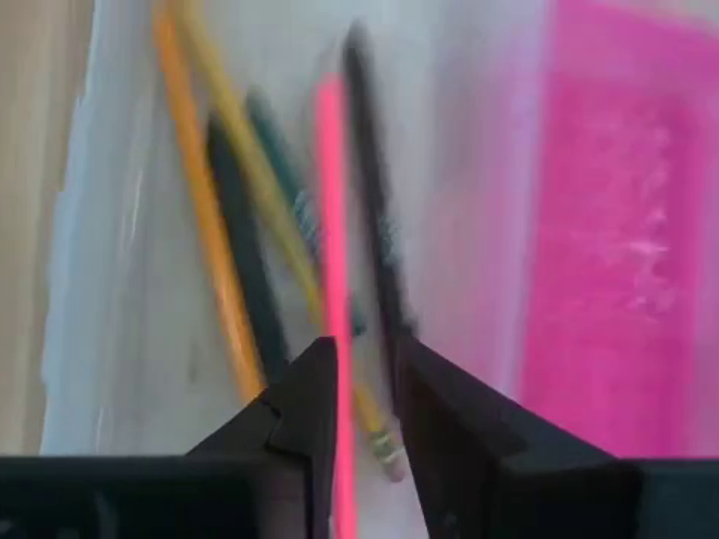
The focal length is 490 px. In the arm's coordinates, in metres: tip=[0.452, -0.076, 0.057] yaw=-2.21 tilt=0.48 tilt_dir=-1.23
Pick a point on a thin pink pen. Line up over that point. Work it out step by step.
Thin pink pen: pixel (333, 225)
Spot straight below the gripper: (303, 333)
Offset right in the image ≈ 0.010 m
Offset up in the image ≈ 0.037 m
Image right, in the arm's axes = (cos(yaw), sin(yaw)) = (cos(-2.21), sin(-2.21)) = (-0.597, -0.803)
Image up, in the arm's axes = (-sin(yaw), cos(yaw)) = (0.803, -0.597)
Move = offset right × image right + offset up × image up = 0.010 × (-0.597, -0.803) + 0.037 × (0.803, -0.597) = (0.024, -0.030) m
Goal = tip + move = (0.452, -0.076) + (0.024, -0.030) = (0.476, -0.106) m
Distance to move = √(0.024² + (-0.030)²) = 0.038 m
Lined up before the move (within 0.02 m)? 0.038 ≥ 0.02, so no
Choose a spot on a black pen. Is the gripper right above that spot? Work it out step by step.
Black pen: pixel (378, 225)
Spot straight below the gripper: (303, 333)
Offset right in the image ≈ 0.025 m
Offset up in the image ≈ 0.037 m
Image right, in the arm's axes = (cos(yaw), sin(yaw)) = (cos(-2.21), sin(-2.21)) = (-0.597, -0.803)
Image up, in the arm's axes = (-sin(yaw), cos(yaw)) = (0.803, -0.597)
Move = offset right × image right + offset up × image up = 0.025 × (-0.597, -0.803) + 0.037 × (0.803, -0.597) = (0.015, -0.042) m
Goal = tip + move = (0.452, -0.076) + (0.015, -0.042) = (0.467, -0.118) m
Distance to move = √(0.015² + (-0.042)²) = 0.045 m
Lined up (within 0.02 m)? 0.045 ≥ 0.02, so no
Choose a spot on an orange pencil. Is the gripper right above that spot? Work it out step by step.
Orange pencil: pixel (207, 225)
Spot straight below the gripper: (303, 333)
Offset right in the image ≈ -0.033 m
Offset up in the image ≈ 0.036 m
Image right, in the arm's axes = (cos(yaw), sin(yaw)) = (cos(-2.21), sin(-2.21)) = (-0.597, -0.803)
Image up, in the arm's axes = (-sin(yaw), cos(yaw)) = (0.803, -0.597)
Move = offset right × image right + offset up × image up = -0.033 × (-0.597, -0.803) + 0.036 × (0.803, -0.597) = (0.049, 0.005) m
Goal = tip + move = (0.452, -0.076) + (0.049, 0.005) = (0.501, -0.071) m
Distance to move = √(0.049² + 0.005²) = 0.049 m
Lined up (within 0.02 m)? 0.049 ≥ 0.02, so no
